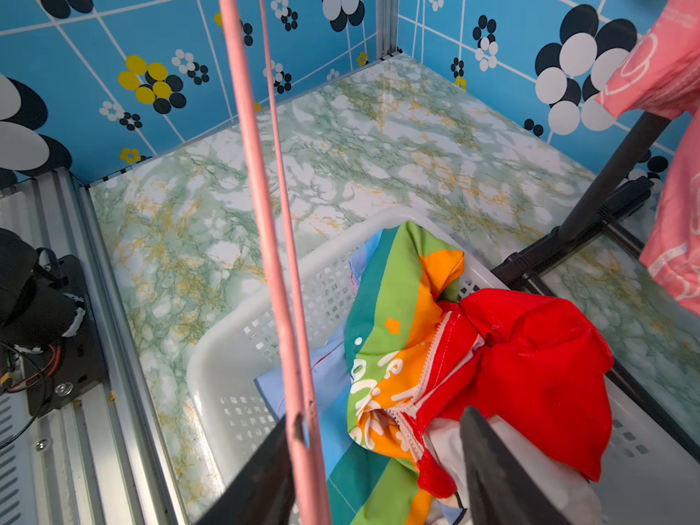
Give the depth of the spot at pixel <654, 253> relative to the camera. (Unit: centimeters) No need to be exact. 17 centimeters, roughly.
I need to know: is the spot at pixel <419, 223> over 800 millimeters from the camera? Nope
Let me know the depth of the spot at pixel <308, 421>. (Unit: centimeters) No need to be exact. 8 centimeters.
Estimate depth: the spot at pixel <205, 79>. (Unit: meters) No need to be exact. I'd estimate 0.59 meters.
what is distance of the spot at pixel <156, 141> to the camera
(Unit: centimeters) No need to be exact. Close to 60 centimeters.
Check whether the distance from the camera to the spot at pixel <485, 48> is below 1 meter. Yep
